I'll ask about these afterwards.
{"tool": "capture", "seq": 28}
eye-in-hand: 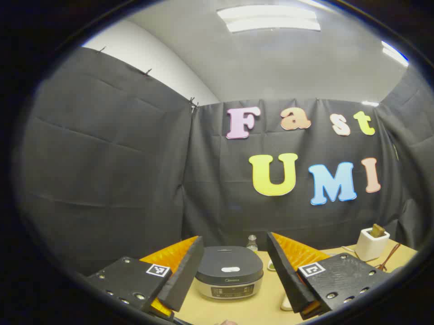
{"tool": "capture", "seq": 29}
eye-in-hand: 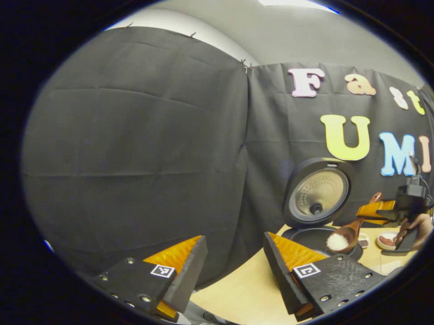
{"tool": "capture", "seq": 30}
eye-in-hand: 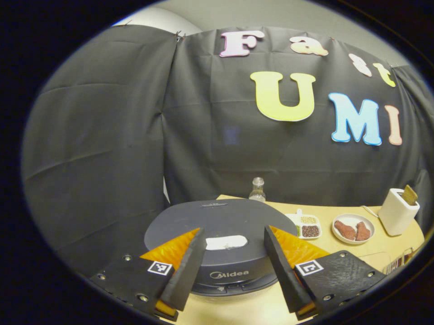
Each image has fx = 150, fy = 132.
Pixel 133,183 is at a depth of sixty-eight centimetres.
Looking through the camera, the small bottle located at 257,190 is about fifty centimetres away.
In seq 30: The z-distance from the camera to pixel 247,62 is sixty-three centimetres.
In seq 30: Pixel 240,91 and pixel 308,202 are seventy-nine centimetres apart.
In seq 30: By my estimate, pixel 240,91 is sixty-seven centimetres from the camera.
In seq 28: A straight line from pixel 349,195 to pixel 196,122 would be one hundred forty-eight centimetres long.
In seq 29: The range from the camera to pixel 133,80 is forty-seven centimetres.
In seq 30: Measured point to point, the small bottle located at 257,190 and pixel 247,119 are forty-one centimetres apart.
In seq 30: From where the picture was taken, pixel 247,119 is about sixty-nine centimetres away.
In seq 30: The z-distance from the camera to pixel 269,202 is sixty-seven centimetres.
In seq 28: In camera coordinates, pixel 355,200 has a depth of sixty-two centimetres.
